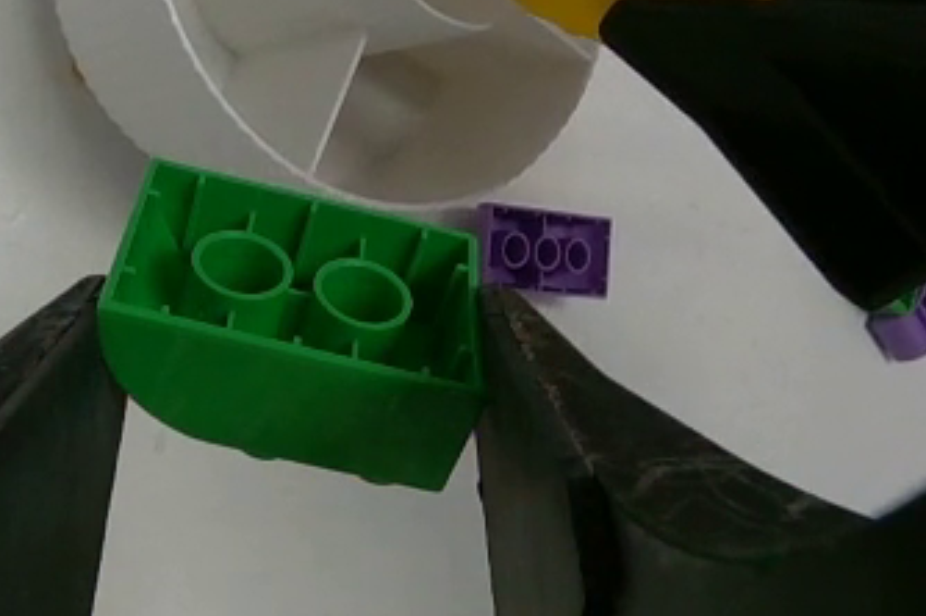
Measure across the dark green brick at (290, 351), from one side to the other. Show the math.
Real size ~ 3.6 cm
Edge pixels: (264, 459), (327, 200)
Size in the image = sqrt((327 - 264)**2 + (459 - 200)**2) = 267 px
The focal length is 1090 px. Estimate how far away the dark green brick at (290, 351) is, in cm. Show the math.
Depth = focal length * real size / size in the image = 1090 * 3.6 / 267 = 14.7 cm
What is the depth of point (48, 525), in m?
0.09
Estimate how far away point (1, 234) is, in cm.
31.5
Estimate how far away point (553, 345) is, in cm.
11.6
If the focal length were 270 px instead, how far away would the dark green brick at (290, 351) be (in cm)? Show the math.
Depth = focal length * real size / size in the image = 270 * 3.6 / 267 = 3.6 cm
